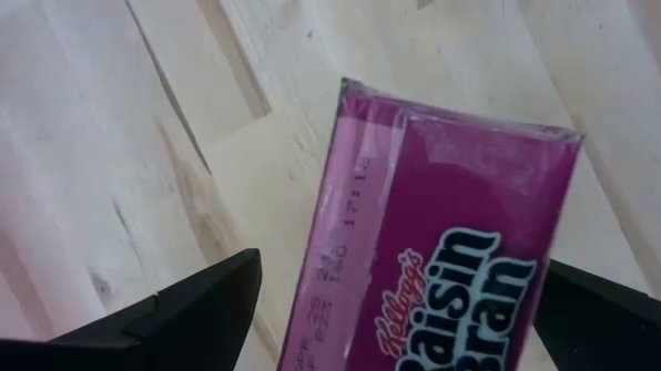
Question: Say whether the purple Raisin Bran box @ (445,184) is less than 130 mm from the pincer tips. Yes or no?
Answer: yes

